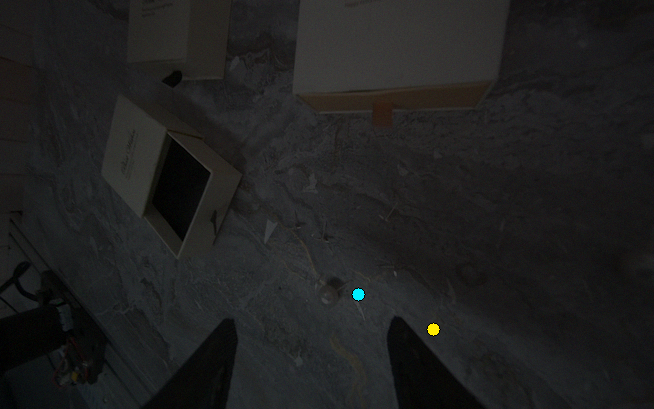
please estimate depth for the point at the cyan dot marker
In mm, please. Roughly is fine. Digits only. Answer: 151
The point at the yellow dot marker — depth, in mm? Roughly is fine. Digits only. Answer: 132
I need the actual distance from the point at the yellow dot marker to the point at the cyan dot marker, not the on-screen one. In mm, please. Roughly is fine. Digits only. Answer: 46
